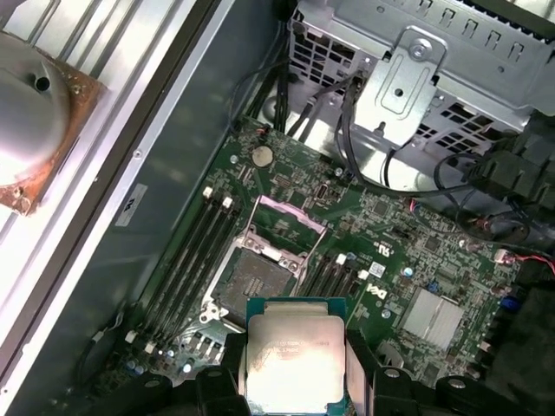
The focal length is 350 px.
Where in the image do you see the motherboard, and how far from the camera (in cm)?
[381, 251], 32.4 cm

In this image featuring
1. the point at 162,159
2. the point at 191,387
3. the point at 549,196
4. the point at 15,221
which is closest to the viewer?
the point at 191,387

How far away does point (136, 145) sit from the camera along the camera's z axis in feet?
0.595

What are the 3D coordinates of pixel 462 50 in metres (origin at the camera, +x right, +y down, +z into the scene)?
(0.139, -0.119, 0.253)

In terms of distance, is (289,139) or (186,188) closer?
(186,188)

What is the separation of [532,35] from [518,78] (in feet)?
0.113

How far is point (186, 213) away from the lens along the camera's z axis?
326 mm

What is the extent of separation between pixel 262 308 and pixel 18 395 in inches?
5.48

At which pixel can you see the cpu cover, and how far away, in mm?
(284, 208), 324 mm

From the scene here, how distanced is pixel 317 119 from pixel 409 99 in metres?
0.113

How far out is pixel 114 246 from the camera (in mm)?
221

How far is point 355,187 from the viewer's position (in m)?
0.329

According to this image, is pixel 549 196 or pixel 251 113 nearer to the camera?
pixel 549 196

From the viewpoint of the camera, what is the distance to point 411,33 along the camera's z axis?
25.4 cm

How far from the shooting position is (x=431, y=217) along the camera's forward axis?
1.070 feet

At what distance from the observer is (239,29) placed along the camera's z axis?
8.78 inches

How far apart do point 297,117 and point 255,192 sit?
0.092m

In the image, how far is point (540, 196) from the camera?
0.823 ft

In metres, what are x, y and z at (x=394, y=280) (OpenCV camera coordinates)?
(0.111, 0.065, 0.322)
